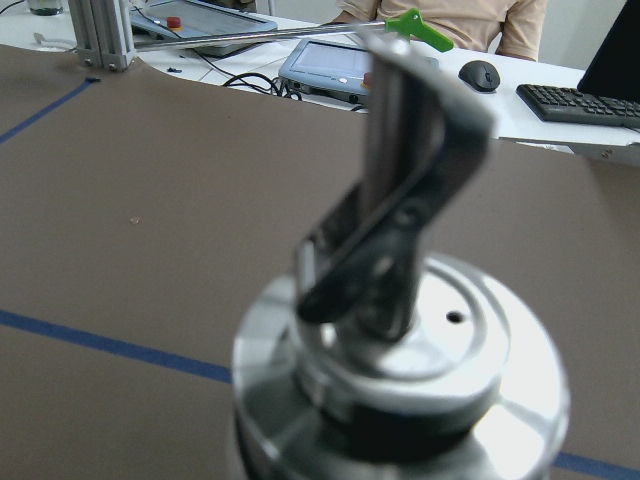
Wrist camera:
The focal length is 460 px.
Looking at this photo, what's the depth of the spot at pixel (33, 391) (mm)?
264 mm
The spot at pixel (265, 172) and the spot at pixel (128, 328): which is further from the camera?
the spot at pixel (265, 172)
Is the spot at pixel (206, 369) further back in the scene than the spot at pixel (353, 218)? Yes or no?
yes
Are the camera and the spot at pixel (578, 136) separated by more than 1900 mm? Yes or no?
no
